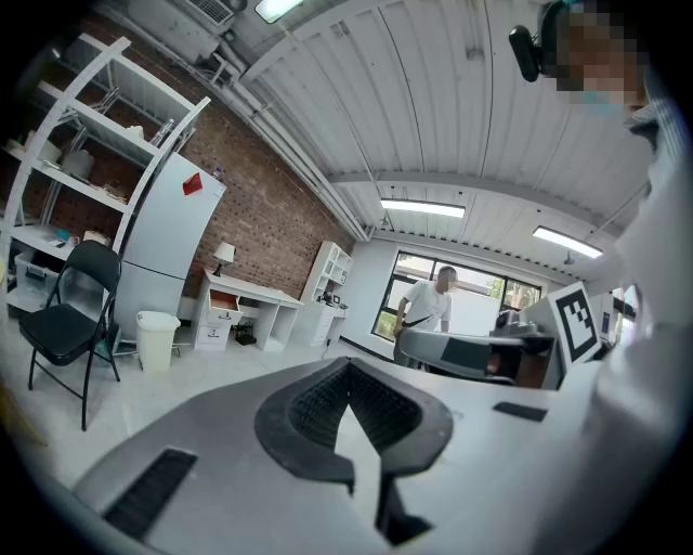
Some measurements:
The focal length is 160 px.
the depth at the spot at x=364, y=333, in feet? Tell me briefly. -> It's about 12.1 ft away.
So how far away from us is the spot at x=217, y=232 in this picture, in feet? Tell me briefly. -> That's 5.3 ft.
Distance between the spot at x=305, y=337 and the spot at x=322, y=344 please
Give it in feet. Tell me briefly. -> It's about 1.3 ft.
Is the spot at x=291, y=275 nearer than 6 ft to the camera or not? Reply YES or NO. -> NO
